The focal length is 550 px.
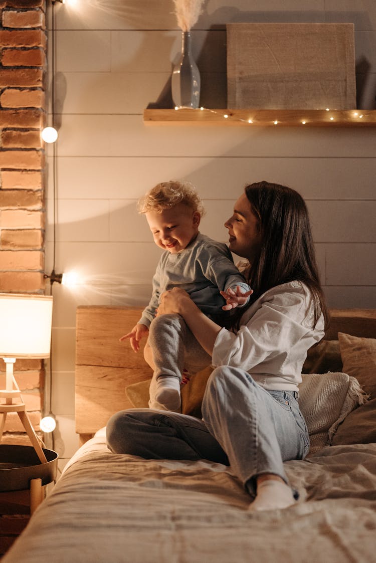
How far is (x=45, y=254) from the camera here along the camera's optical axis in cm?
252

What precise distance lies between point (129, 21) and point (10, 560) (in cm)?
237

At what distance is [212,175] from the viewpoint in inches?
101

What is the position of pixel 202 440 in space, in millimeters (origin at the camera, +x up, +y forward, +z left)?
(-450, 1543, -42)

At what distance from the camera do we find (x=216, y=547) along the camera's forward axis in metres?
0.85

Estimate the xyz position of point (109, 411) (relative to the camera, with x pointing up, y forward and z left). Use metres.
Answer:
(-0.55, 2.29, 0.33)

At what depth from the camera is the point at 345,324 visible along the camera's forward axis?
2.26 meters

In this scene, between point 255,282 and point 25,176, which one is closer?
point 255,282

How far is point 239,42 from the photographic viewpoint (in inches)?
99.1

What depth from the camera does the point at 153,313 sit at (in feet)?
6.75

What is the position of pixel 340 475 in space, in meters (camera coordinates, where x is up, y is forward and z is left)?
(-0.47, 1.33, -0.37)

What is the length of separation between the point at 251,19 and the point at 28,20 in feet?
3.35

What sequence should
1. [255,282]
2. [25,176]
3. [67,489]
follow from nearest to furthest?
[67,489]
[255,282]
[25,176]

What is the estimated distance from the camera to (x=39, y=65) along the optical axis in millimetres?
2451

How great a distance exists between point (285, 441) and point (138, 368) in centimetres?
97

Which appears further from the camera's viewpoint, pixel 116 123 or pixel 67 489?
pixel 116 123

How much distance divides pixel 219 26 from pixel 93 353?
5.31ft

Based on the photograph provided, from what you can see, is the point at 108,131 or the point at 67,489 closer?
the point at 67,489

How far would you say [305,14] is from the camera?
2.57 meters

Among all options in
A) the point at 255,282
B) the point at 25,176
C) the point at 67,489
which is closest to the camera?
the point at 67,489

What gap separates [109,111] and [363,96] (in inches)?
47.2

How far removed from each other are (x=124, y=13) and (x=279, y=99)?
835mm

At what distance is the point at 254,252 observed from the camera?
1863mm
